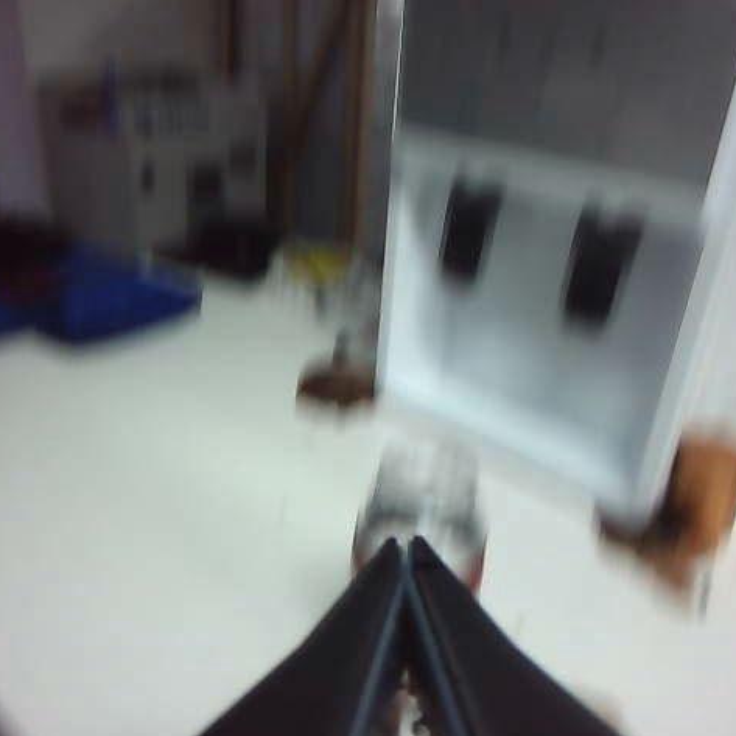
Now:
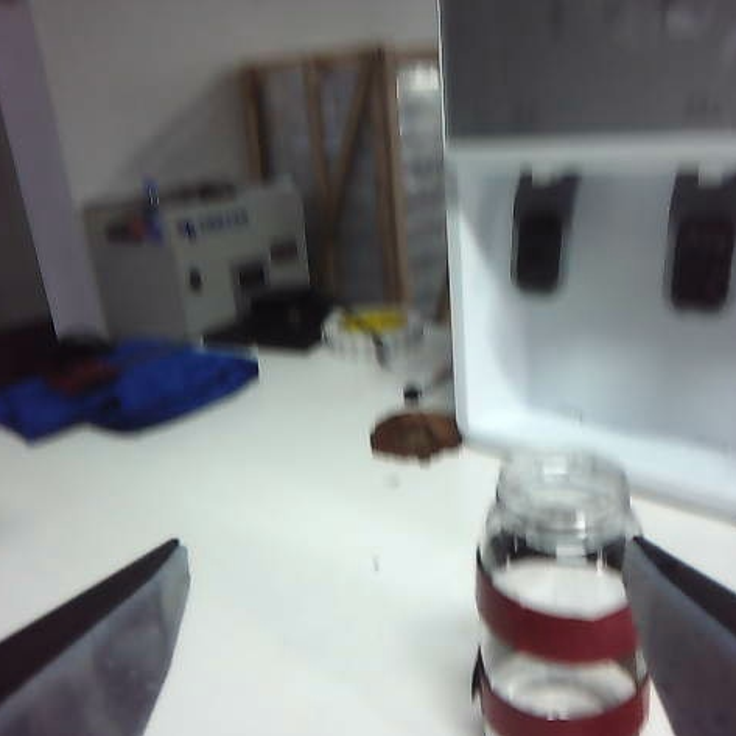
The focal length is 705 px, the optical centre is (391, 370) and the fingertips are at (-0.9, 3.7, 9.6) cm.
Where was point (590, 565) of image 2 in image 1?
[442, 533]
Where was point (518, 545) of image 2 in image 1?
[388, 512]
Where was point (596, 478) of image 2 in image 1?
[456, 466]
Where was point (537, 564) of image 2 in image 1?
[402, 526]
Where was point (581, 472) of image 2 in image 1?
[445, 459]
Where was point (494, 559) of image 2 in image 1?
[368, 523]
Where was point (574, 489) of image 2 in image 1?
[438, 471]
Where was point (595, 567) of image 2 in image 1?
[445, 534]
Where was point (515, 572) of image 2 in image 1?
[384, 533]
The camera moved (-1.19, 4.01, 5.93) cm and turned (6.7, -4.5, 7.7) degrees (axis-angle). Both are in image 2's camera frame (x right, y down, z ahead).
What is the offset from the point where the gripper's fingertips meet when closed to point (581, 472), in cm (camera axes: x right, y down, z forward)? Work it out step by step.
Same point in image 1: (445, 459)
Lens distortion: small
With the camera's turn undone = (445, 459) rotated by (-6.7, 4.5, -7.7) degrees = (520, 533)
Disparity in x = 520 − 581 = -61 px
Pixels from centre = 520 − 391 = 129 px
Depth = (focal length × move right − pixels from centre × move ahead) ÷ disparity = (705 × (-1.19) − 129 × 5.93) ÷ (-61) = (-838.95 − 764.97) ÷ (-61) = -1603.92 ÷ (-61) = 26.3 cm
Right of the camera = (x − centre x) × depth ÷ focal length = (581 − 391) × 26.3 ÷ 705 = 7.1 cm
Down from the camera = (y − centre y) × depth ÷ focal length = (472 − 370) × 26.3 ÷ 705 = 3.8 cm
From the fingertips = (right, down, depth) − fingertips = (7.1, 3.8, 26.3) − (-0.9, 3.7, 9.6) = (8.0, 0.1, 16.7) cm
Would closing now pinch that exact spot? no
